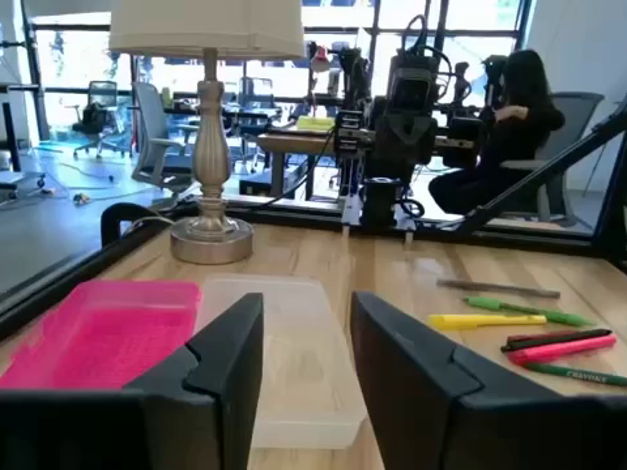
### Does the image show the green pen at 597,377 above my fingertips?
No.

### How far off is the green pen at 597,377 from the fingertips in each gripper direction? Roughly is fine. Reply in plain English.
Relative to the jaws and in their own frame, the green pen at 597,377 is 29 cm to the right, 19 cm down and 22 cm forward.

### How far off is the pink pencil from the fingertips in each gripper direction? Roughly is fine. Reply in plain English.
Relative to the jaws and in their own frame, the pink pencil is 26 cm to the right, 19 cm down and 25 cm forward.

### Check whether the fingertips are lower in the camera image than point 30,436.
No.

